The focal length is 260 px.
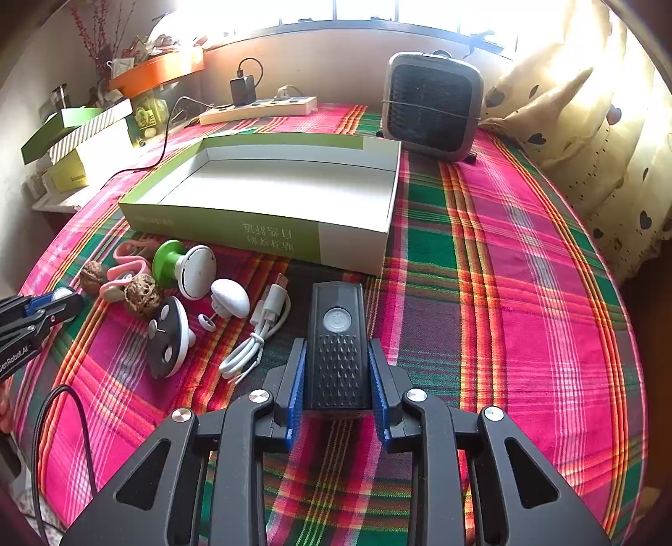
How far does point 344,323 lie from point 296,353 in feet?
0.088

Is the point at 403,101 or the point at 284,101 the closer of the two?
the point at 403,101

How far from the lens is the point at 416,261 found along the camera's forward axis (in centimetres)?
16.8

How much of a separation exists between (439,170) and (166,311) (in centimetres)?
29.0

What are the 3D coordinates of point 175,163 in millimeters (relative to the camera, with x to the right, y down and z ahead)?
(-179, -134, 230)

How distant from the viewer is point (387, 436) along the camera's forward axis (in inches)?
2.57

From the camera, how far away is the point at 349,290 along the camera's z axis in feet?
0.425

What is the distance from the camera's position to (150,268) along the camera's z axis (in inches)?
6.12

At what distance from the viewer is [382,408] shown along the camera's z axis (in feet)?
0.239

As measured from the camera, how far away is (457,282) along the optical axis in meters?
0.157

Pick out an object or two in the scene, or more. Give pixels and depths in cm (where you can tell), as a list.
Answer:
- white cable [256, 336]
- black light [337, 348]: 10.9 cm
- open box [261, 229]: 15.2 cm

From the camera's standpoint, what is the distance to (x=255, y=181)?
0.236 m

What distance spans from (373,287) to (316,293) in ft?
0.137

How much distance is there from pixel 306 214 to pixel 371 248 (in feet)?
0.258

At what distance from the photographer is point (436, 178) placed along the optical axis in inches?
9.61

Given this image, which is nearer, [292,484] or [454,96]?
[292,484]

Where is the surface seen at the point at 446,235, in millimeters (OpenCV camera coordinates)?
(87, -36, 186)

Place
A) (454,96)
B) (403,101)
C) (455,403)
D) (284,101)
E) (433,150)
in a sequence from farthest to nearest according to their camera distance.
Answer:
(284,101) → (433,150) → (403,101) → (454,96) → (455,403)
